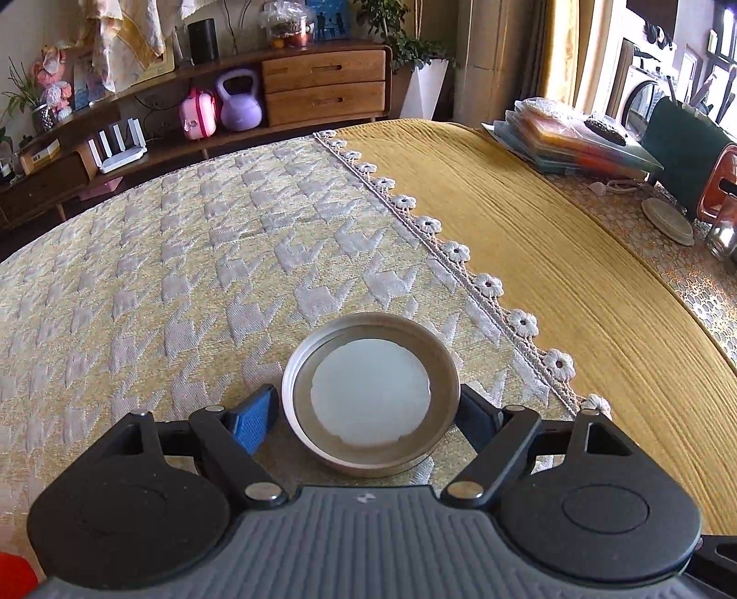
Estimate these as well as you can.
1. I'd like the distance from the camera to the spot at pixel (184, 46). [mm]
Maybe 1032 millimetres.
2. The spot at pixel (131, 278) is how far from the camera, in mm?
220 millimetres.
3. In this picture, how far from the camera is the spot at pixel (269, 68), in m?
Its depth is about 1.05 metres.
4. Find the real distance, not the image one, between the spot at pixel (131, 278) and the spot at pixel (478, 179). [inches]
~12 inches
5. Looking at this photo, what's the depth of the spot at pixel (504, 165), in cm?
It's 33 centimetres away.
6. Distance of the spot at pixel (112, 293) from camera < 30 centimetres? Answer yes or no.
Yes
